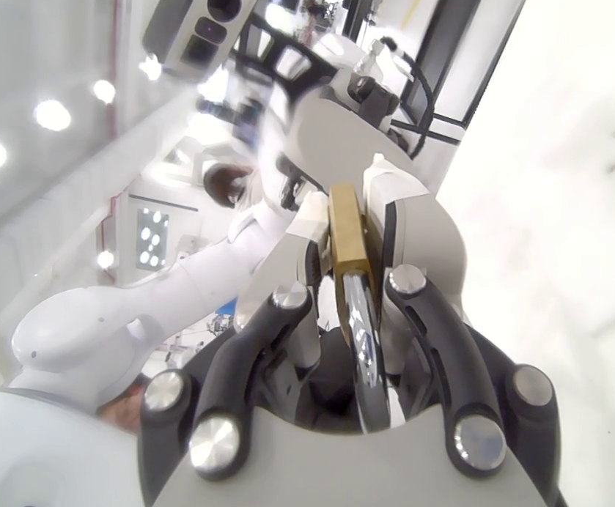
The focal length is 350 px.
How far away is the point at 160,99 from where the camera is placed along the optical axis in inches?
213.52

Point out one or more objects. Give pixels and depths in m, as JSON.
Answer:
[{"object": "brass lock", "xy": [350, 240], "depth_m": 0.111}]

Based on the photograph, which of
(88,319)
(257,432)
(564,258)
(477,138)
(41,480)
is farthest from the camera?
(477,138)

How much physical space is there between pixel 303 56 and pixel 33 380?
42.2cm

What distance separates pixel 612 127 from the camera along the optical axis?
0.882 ft

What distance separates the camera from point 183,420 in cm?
7.7

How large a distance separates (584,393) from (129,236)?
20.399ft

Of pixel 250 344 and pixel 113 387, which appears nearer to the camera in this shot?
pixel 250 344

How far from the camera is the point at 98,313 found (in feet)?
1.50

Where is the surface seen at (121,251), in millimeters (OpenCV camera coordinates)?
(-2825, -41, 5819)

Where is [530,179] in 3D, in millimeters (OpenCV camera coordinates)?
(261, -84, 372)

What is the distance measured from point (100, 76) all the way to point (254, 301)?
5.45m

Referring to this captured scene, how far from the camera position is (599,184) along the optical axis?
0.912 ft

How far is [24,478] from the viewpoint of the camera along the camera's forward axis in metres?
0.28

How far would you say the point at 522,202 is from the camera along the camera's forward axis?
38.3 cm

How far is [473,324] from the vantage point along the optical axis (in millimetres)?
449

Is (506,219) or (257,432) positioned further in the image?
(506,219)

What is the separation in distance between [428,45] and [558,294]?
1.37 meters
